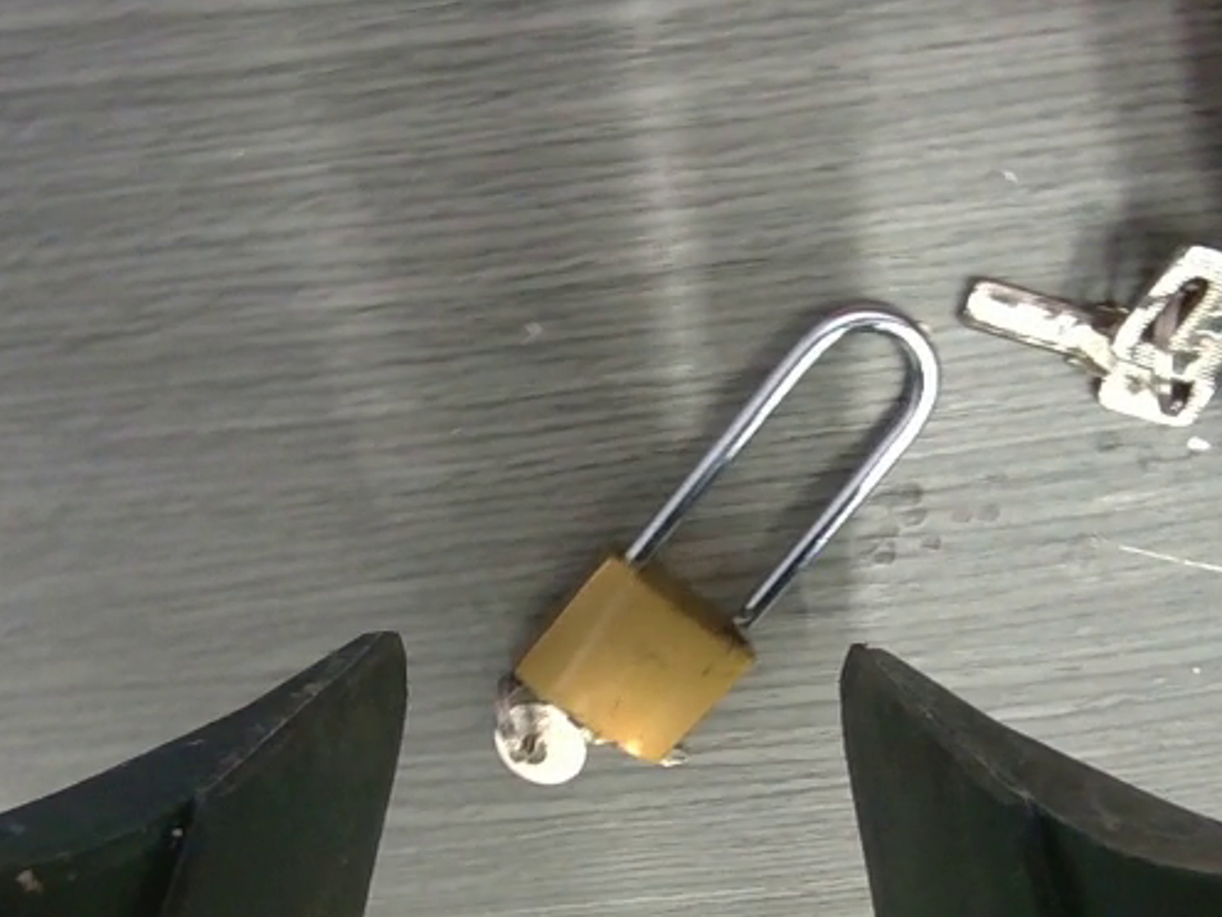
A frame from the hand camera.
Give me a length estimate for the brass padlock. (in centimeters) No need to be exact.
10 centimeters.
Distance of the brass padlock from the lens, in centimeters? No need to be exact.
15 centimeters.
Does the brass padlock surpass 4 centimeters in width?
Nope.
